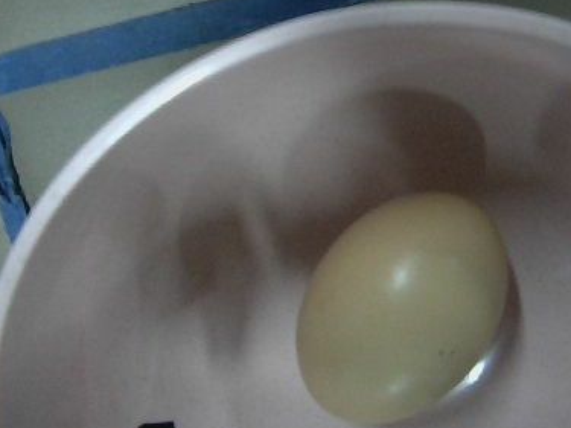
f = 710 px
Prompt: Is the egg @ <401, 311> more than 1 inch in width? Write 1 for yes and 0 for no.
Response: 1

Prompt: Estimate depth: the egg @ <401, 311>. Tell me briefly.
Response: That's 5.9 inches.

